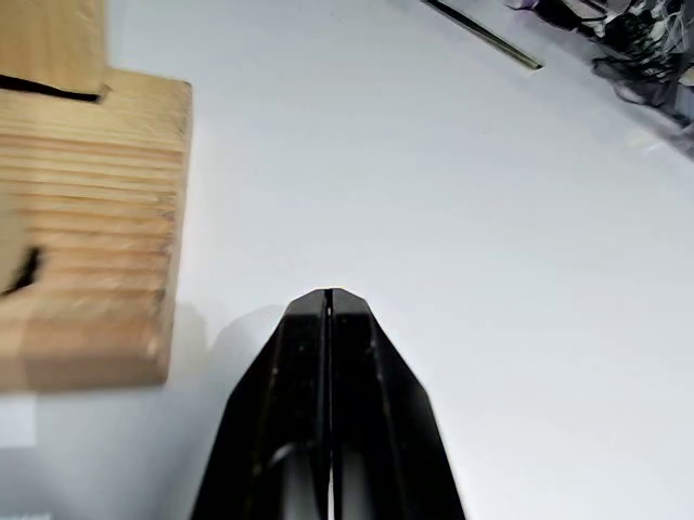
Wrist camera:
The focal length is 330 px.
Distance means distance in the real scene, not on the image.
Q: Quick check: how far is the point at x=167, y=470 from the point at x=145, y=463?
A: About 6 millimetres.
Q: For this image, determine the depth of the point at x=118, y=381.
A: About 102 millimetres.
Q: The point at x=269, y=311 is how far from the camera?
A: About 130 millimetres.
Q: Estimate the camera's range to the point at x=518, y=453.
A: About 126 millimetres.
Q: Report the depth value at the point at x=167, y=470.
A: About 94 millimetres.
